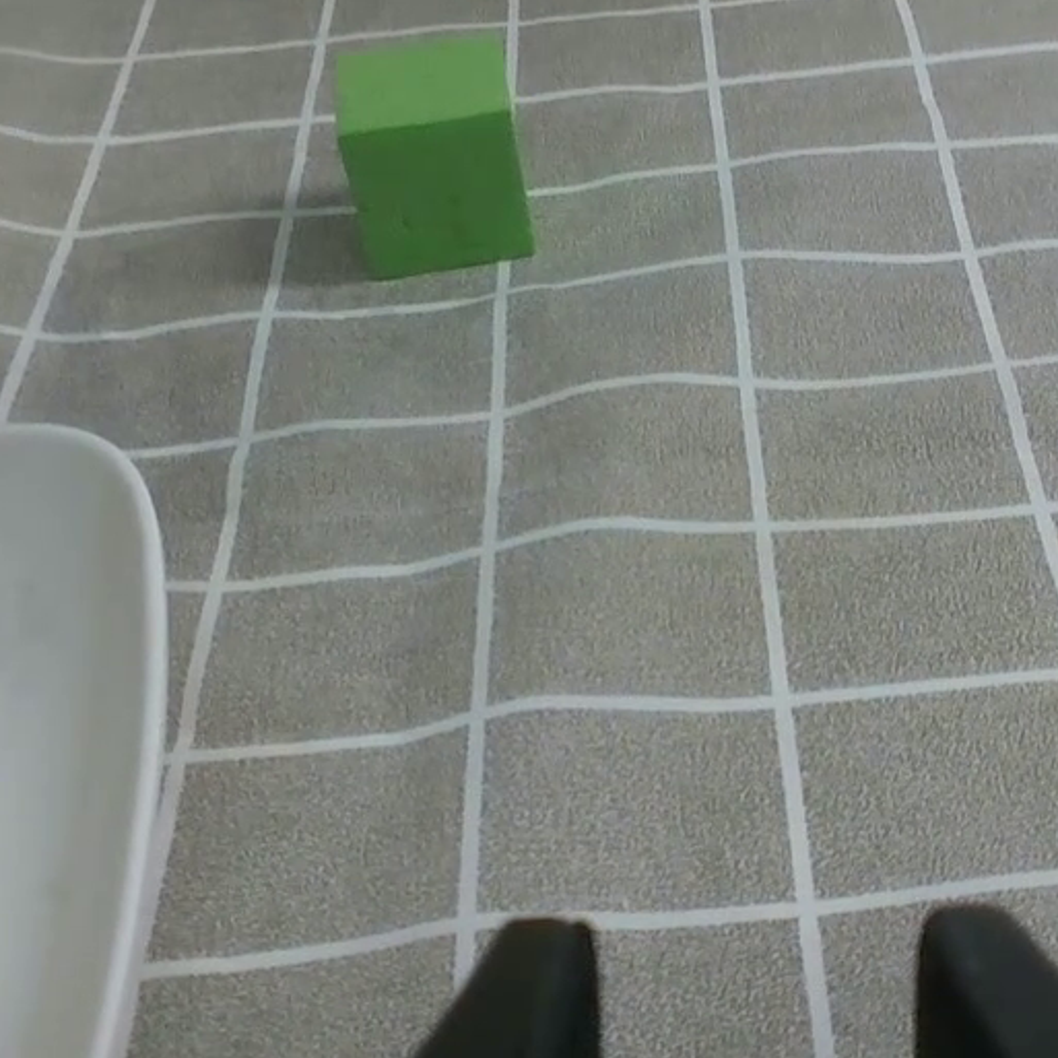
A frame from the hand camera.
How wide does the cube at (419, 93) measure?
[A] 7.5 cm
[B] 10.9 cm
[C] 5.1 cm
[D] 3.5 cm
[D] 3.5 cm
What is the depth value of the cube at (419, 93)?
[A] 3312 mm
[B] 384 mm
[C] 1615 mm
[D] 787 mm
[B] 384 mm
